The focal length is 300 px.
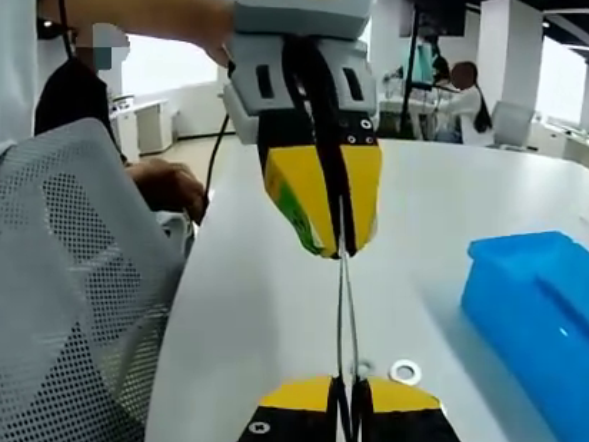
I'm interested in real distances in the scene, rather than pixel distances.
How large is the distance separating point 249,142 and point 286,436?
0.120 metres

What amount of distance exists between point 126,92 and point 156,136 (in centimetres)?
116.7

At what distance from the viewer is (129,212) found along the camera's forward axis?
229 millimetres

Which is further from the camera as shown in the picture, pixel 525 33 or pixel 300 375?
pixel 525 33

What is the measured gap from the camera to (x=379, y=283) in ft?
0.756

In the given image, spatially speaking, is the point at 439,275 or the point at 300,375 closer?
the point at 300,375

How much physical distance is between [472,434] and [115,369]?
0.227 metres

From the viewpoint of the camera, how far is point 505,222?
1.054ft

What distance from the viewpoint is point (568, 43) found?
2.860 meters

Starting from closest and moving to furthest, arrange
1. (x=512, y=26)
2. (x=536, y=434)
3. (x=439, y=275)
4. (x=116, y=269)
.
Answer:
1. (x=536, y=434)
2. (x=116, y=269)
3. (x=439, y=275)
4. (x=512, y=26)

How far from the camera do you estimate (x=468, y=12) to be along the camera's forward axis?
3.235 m

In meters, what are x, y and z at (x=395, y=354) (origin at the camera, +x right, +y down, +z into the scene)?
(0.060, 0.083, 0.167)

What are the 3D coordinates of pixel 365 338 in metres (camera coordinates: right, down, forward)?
(0.044, 0.076, 0.181)

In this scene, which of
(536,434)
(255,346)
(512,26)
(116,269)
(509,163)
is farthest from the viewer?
(512,26)

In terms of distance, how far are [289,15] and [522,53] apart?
4.612m

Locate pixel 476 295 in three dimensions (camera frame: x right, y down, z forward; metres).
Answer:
(0.125, 0.051, 0.177)

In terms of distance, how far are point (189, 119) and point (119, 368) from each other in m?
4.486

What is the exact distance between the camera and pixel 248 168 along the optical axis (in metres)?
0.515

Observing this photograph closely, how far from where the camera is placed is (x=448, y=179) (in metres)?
0.461

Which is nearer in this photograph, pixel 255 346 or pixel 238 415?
pixel 238 415

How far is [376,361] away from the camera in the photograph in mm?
164

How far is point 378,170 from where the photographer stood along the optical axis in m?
0.130

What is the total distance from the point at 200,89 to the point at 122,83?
4.474 ft
